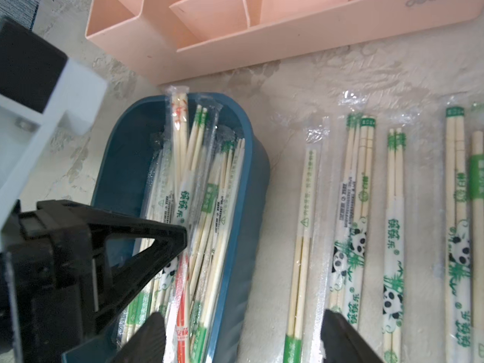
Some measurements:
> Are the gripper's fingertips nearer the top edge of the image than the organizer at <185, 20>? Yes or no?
no
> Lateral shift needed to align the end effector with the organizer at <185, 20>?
left by 0.062m
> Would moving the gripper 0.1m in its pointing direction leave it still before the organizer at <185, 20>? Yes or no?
yes
